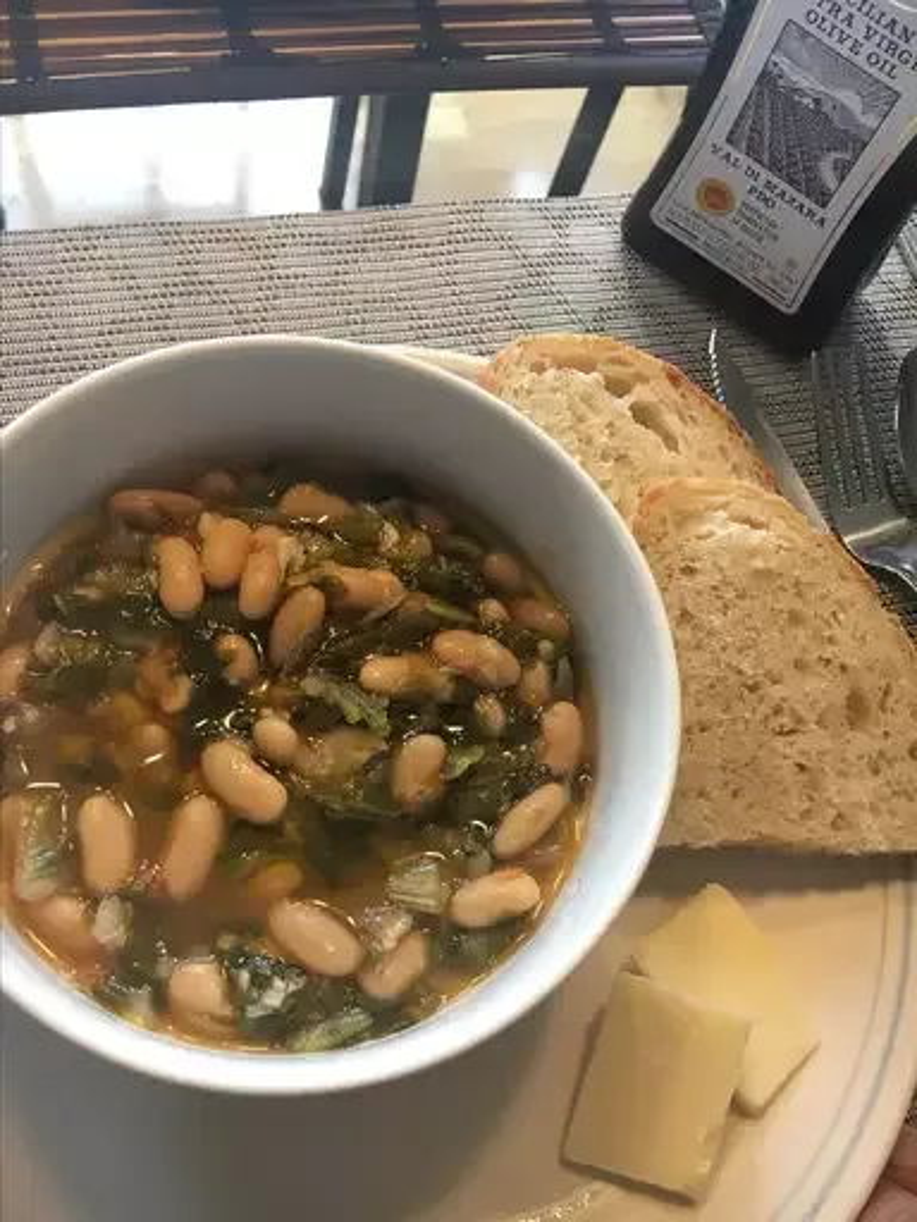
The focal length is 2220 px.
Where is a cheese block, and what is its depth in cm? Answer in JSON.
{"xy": [657, 1089], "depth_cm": 52.0}
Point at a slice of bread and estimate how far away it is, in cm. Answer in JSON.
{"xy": [622, 414], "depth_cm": 61.8}
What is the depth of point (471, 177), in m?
0.746
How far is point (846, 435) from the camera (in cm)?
68.1
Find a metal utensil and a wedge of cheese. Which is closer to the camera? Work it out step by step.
Metal utensil: at (760, 430), depth ≈ 66.2 cm
Wedge of cheese: at (734, 986), depth ≈ 53.7 cm
Depths: 53.7 < 66.2
Answer: wedge of cheese
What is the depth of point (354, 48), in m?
0.754
